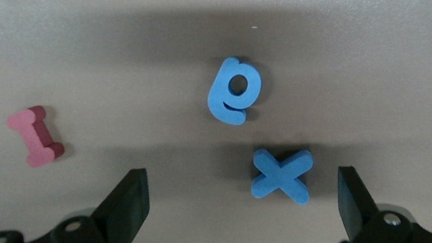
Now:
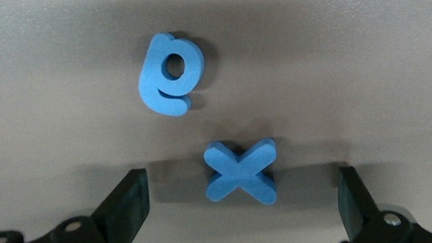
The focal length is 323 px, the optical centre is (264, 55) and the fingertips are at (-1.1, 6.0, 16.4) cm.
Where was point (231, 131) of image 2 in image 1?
[277, 140]
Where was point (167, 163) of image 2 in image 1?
[222, 161]
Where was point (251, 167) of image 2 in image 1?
[291, 173]
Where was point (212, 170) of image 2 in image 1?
[259, 171]
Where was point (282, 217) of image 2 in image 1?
[307, 213]
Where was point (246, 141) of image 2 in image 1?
[288, 150]
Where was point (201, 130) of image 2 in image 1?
[253, 137]
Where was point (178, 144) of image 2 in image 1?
[232, 147]
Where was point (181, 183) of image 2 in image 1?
[230, 179]
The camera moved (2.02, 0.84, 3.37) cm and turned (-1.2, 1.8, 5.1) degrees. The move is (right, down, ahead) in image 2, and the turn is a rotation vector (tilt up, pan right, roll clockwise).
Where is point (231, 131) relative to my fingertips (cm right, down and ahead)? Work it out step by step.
Match in image 1: (277, 140)
Lens distortion: small
With the camera's turn undone = (277, 140) rotated by (1.2, -1.8, -5.1) degrees = (274, 132)
Parallax in x = 274 - 231 = 43 px
Pixels from centre = 274 - 264 = 10 px
Depth = (focal length * move right - pixels from centre * move ahead) / parallax = (323 * 2.02 - 10 * 3.37) / 43 = (652.46 - 33.7) / 43 = 618.76 / 43 = 14.4 cm
Right of the camera = (x - centre x) * depth / focal length = (231 - 264) * 14.4 / 323 = -1.5 cm
Down from the camera = (y - centre y) * depth / focal length = (131 - 55) * 14.4 / 323 = 3.4 cm
Offset = (right, down, depth) - fingertips = (-1.5, 3.4, 14.4) - (-1.1, 6.0, 16.4) = (-0.4, -2.6, -2.0) cm
Between the fingers? no
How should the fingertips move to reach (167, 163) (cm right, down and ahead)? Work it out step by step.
Match in image 1: (222, 161)
Lens distortion: small
With the camera's turn undone = (222, 161) rotated by (1.2, -1.8, -5.1) degrees = (221, 158)
Parallax in x = 221 - 167 = 54 px
Pixels from centre = 221 - 264 = -43 px
Depth = (focal length * move right - pixels from centre * move ahead) / parallax = (323 * 2.02 - (-43) * 3.37) / 54 = (652.46 - (-144.91)) / 54 = 797.37 / 54 = 14.8 cm
Right of the camera = (x - centre x) * depth / focal length = (167 - 264) * 14.8 / 323 = -4.4 cm
Down from the camera = (y - centre y) * depth / focal length = (163 - 55) * 14.8 / 323 = 4.9 cm
Offset = (right, down, depth) - fingertips = (-4.4, 4.9, 14.8) - (-1.1, 6.0, 16.4) = (-3.3, -1.1, -1.6) cm
Between the fingers? maybe
